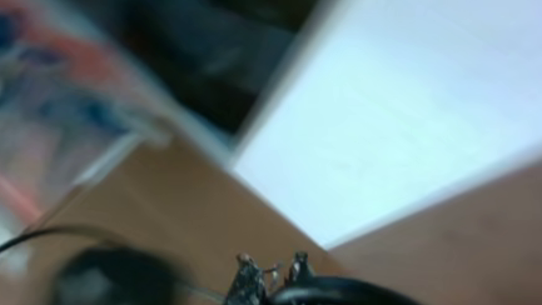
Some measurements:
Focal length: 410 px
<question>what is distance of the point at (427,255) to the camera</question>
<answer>Roughly 0.651 m.</answer>
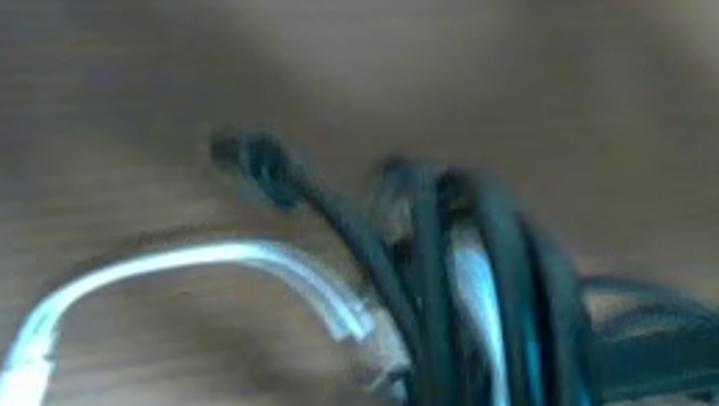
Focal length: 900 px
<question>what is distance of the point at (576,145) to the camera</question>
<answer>Roughly 0.324 m.</answer>
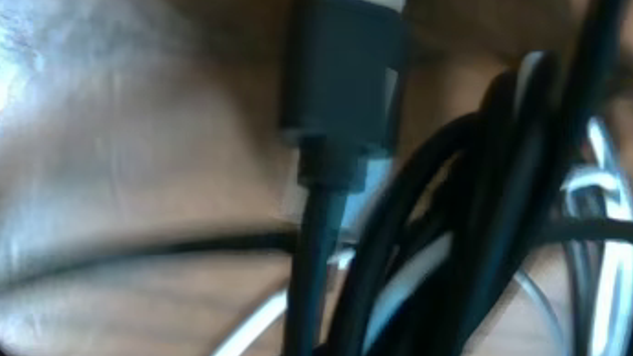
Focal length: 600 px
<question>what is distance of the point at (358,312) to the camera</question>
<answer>Roughly 0.079 m.</answer>
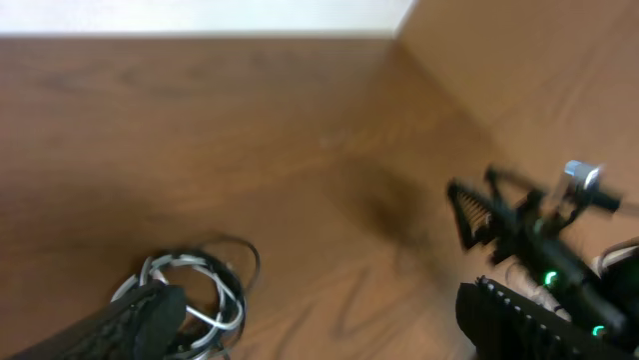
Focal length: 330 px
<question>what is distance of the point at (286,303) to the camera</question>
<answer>Roughly 0.393 m.</answer>
